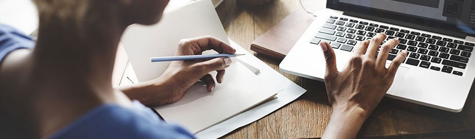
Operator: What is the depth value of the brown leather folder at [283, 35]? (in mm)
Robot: Depth: 1336mm.
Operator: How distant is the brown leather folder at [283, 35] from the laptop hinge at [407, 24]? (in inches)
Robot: approx 8.8in
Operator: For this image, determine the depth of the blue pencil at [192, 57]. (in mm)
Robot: Somewhere near 1178mm.
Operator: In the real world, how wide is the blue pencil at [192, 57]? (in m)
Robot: The blue pencil at [192, 57]: about 0.007m.
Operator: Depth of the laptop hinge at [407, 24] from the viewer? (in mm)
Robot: It's roughly 1296mm from the lens.
